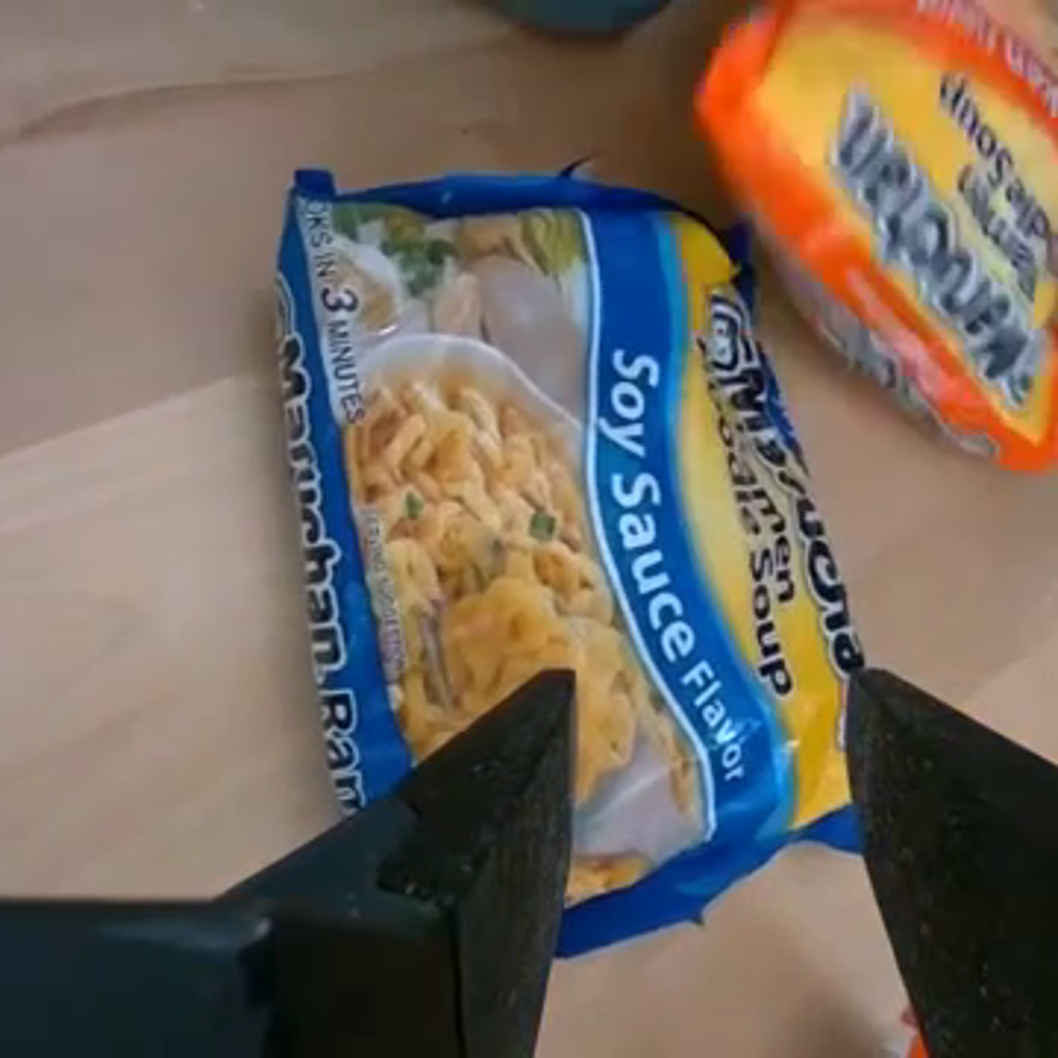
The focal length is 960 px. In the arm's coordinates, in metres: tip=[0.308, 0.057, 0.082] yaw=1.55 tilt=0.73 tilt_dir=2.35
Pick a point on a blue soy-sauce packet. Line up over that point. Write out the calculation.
Blue soy-sauce packet: pixel (551, 559)
Going straight down, the gripper lands at: (434, 696)
Error right in the picture ≈ 0.003 m
Error up in the picture ≈ 0.022 m
Picture right, in the arm's axes = (cos(yaw), sin(yaw)) = (cos(1.55), sin(1.55)) = (0.021, 1.000)
Picture up, in the arm's axes = (-sin(yaw), cos(yaw)) = (-1.000, 0.021)
Move = error right × picture right + error up × picture up = 0.003 × (0.021, 1.000) + 0.022 × (-1.000, 0.021) = (-0.022, 0.003) m
New position = tip + move = (0.308, 0.057) + (-0.022, 0.003) = (0.286, 0.060) m
Distance to move = √((-0.022)² + 0.003²) = 0.022 m
Already lined up (within 0.02 m)? 0.022 ≥ 0.02, so no
